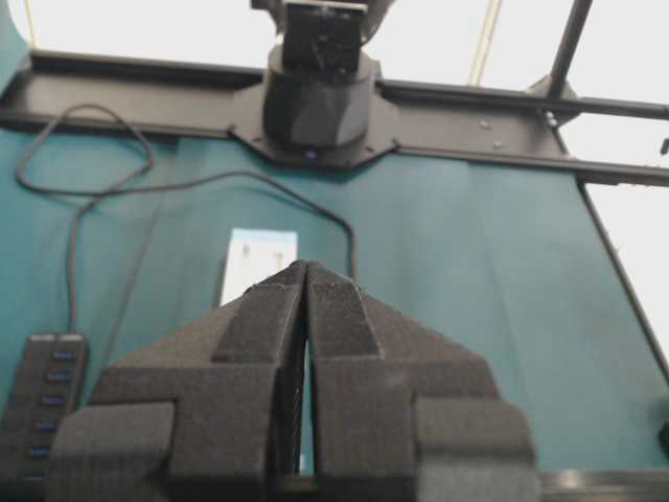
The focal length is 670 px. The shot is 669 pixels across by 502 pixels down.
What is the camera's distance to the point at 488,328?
0.586 meters

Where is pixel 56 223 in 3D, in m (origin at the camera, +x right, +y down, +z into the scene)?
(-0.259, -0.023, 0.648)

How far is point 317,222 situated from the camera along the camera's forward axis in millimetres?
678

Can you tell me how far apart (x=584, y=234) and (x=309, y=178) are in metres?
0.301

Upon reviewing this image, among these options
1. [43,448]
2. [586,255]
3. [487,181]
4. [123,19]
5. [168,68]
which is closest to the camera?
[43,448]

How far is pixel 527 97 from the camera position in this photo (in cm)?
92.7

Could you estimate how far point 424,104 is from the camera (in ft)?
2.986

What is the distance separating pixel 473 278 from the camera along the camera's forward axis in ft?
2.082

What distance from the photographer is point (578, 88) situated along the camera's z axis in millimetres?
972

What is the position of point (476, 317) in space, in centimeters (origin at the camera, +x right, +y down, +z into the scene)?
(13.7, 6.3, 59.5)

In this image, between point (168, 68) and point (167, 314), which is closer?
point (167, 314)

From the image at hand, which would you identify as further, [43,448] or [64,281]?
[64,281]

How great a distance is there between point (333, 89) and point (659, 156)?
45.6 cm

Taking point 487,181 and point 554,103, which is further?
point 554,103

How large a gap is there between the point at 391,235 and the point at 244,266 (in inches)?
6.32

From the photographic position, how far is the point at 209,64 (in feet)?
2.999

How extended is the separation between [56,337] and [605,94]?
2.828ft

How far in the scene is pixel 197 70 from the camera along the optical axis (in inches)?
35.60

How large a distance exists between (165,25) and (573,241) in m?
0.961

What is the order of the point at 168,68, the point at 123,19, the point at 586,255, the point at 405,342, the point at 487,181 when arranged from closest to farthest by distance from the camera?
1. the point at 405,342
2. the point at 586,255
3. the point at 487,181
4. the point at 168,68
5. the point at 123,19

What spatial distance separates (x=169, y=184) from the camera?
0.707 meters

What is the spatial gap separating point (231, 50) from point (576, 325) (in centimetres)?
100.8

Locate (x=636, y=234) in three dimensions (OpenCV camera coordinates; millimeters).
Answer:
(340, -13, 720)
